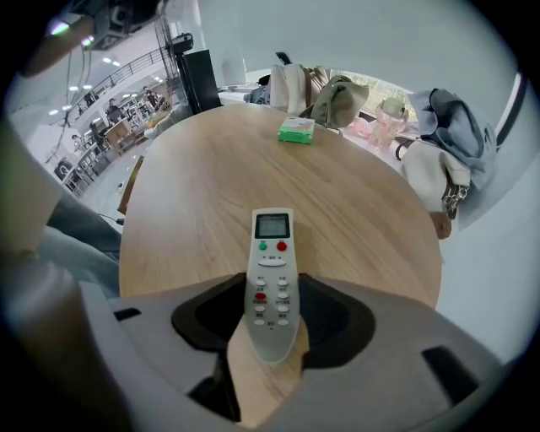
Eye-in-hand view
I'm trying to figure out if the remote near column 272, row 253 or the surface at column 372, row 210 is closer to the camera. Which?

remote near column 272, row 253

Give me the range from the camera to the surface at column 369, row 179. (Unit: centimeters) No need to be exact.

18

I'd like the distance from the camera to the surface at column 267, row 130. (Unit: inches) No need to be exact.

11

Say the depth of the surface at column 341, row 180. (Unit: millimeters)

176

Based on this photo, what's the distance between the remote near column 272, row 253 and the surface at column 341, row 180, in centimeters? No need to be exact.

15

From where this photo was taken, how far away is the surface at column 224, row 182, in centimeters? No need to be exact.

19

